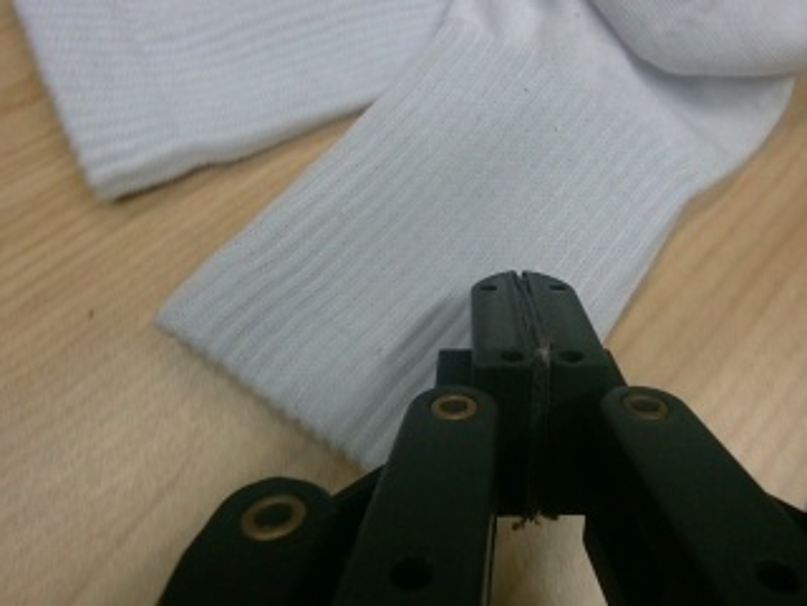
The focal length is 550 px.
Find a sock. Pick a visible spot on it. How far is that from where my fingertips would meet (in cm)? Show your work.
Where the fingertips would meet: at (513, 339), depth ≈ 11.4 cm
Sock: at (535, 147), depth ≈ 13.1 cm
Ahead = object depth - fingertip depth = 13.1 - 11.4 = 1.7 cm
Right of the fingertips ≈ 0.7 cm
Down from the fingertips ≈ -4.5 cm
Distance = √(ahead² + right² + down²) = √(1.7² + 0.7² + (-4.5)²) = 4.9 cm
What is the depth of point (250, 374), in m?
0.106
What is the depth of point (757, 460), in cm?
11.1
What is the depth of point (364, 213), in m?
0.121
